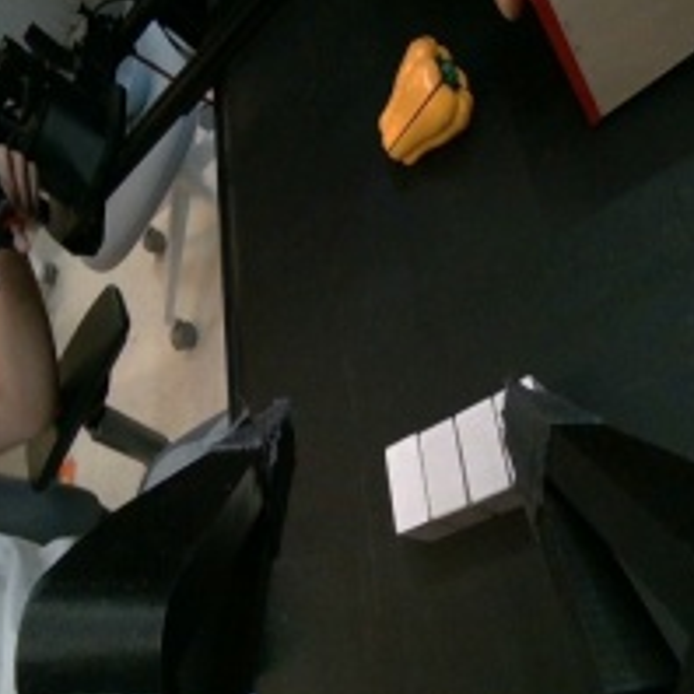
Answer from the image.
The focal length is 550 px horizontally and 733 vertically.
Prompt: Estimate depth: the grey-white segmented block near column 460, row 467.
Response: about 11.1 in

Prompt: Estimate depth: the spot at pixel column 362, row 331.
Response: about 15.9 in

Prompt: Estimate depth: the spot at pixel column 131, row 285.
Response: about 89.4 in

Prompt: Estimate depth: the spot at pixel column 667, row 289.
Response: about 10.9 in

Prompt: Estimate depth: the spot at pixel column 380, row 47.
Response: about 18.8 in

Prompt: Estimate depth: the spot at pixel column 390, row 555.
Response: about 13.4 in

